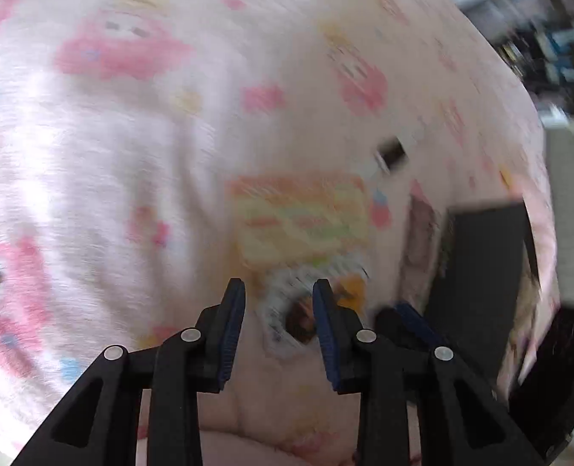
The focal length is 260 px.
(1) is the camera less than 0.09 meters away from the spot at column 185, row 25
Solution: no
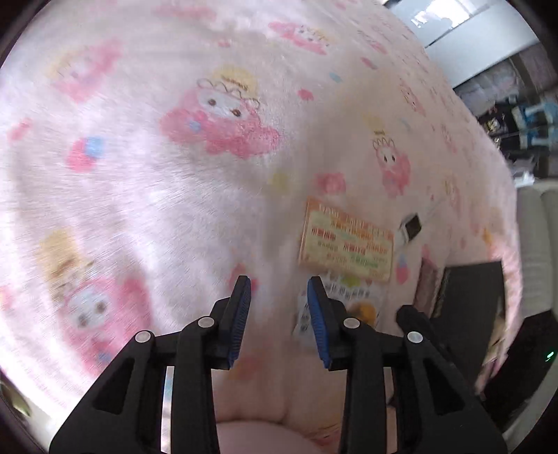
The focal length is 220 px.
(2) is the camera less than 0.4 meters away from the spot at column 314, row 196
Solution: yes
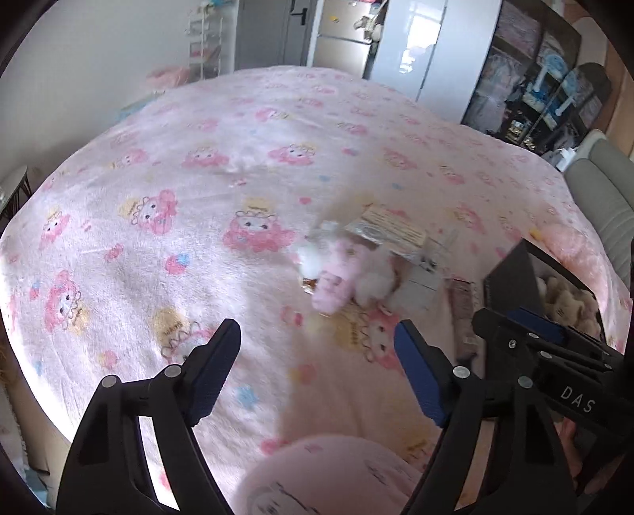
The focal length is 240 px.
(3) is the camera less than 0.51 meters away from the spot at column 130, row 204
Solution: yes
